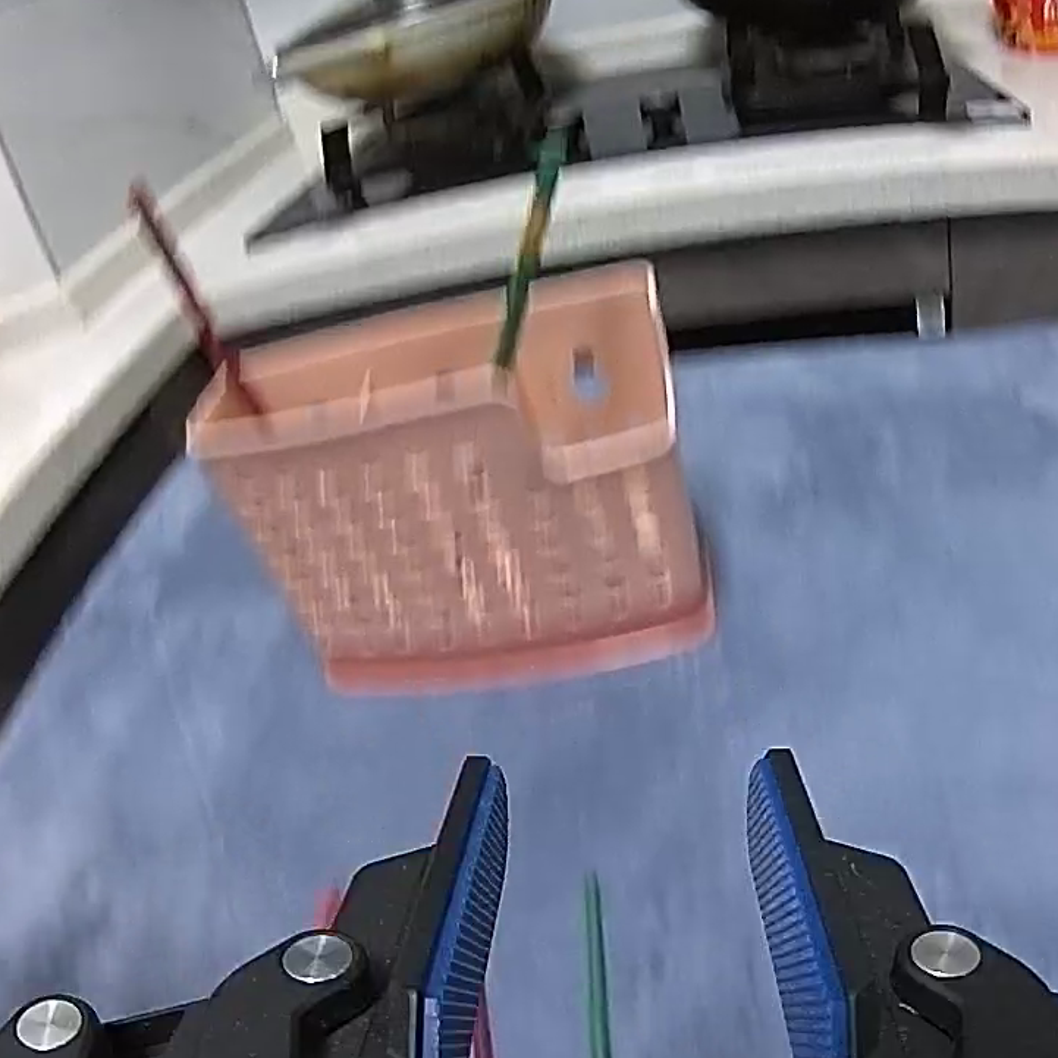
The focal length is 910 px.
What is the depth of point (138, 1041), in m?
0.069
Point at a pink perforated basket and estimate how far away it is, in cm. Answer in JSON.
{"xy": [460, 524], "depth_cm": 34.3}
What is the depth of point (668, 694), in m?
0.374
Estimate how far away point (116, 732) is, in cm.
42.3
